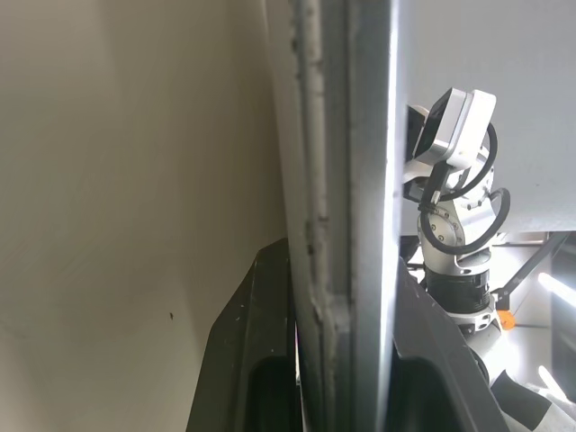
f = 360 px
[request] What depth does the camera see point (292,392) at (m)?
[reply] 0.061
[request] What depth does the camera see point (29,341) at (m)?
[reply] 0.078
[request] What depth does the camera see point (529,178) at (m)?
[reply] 0.613
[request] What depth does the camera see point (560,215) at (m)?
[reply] 0.613
